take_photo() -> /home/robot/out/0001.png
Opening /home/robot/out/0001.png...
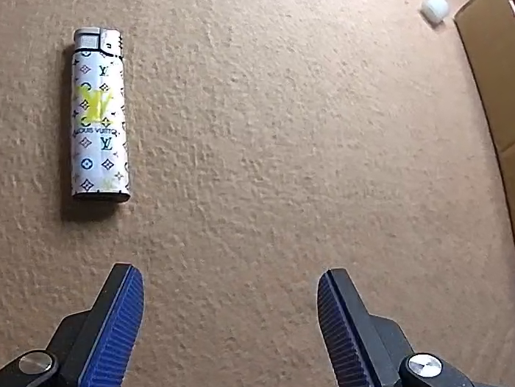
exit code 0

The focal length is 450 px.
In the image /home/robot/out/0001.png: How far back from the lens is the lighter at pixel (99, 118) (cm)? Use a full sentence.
From the lens, the lighter at pixel (99, 118) is about 18.3 cm away.

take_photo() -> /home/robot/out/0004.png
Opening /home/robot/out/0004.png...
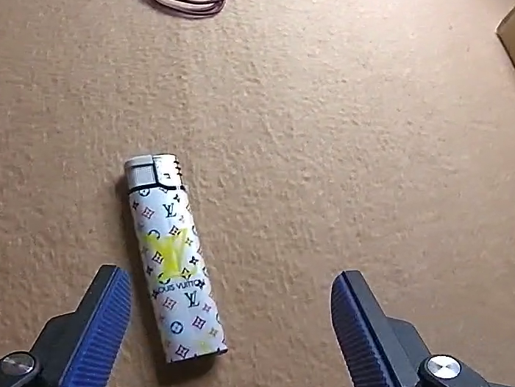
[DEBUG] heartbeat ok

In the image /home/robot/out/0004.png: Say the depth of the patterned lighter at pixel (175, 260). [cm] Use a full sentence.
Along the camera's viewing axis, the patterned lighter at pixel (175, 260) is 16.6 cm out.

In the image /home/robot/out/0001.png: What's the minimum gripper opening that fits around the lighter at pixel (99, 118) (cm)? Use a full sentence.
The lighter at pixel (99, 118) is approximately 2.3 cm in width.

